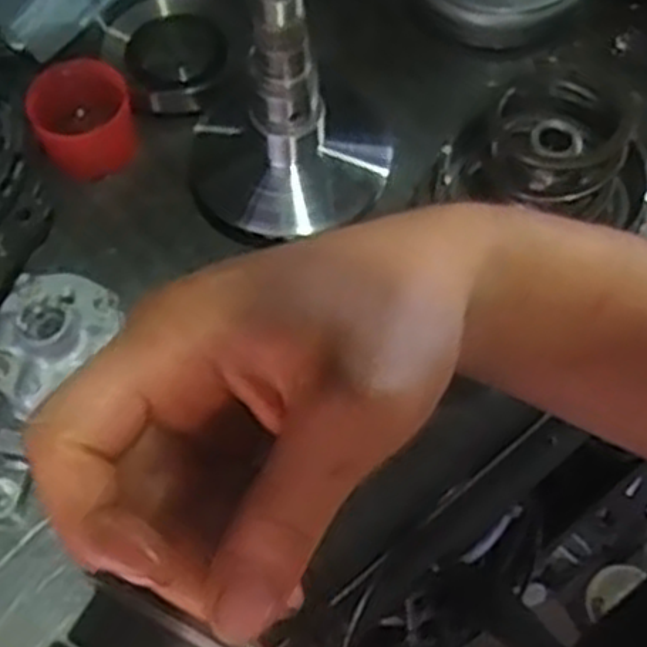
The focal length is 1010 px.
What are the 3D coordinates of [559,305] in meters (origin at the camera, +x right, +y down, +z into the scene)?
(0.074, -0.006, 0.317)

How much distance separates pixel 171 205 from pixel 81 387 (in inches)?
16.97

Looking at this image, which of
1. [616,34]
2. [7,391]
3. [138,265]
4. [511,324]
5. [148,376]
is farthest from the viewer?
[616,34]

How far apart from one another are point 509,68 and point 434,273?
1.610 ft

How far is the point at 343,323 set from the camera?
0.834ft

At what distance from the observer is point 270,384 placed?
0.833 ft

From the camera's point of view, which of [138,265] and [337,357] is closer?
[337,357]

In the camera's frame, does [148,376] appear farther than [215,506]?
No

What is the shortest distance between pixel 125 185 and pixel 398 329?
1.461ft

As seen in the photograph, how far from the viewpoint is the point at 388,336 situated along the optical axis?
0.26 m

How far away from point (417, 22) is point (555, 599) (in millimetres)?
864

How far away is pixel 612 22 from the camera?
0.71m

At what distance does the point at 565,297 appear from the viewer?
315 mm

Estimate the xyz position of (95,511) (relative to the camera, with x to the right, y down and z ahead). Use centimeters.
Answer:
(-5.4, 4.4, 23.8)

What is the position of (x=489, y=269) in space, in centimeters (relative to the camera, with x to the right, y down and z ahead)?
(4.8, -1.6, 29.3)

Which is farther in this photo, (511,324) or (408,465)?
(408,465)

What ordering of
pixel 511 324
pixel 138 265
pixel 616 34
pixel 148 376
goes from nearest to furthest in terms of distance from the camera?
1. pixel 148 376
2. pixel 511 324
3. pixel 138 265
4. pixel 616 34

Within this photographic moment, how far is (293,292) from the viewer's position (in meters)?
0.26

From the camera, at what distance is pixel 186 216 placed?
2.158 feet

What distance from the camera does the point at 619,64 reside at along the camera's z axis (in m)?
0.70

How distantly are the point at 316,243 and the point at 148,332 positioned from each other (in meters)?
0.05

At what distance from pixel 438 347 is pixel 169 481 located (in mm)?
78

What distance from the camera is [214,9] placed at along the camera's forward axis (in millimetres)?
718
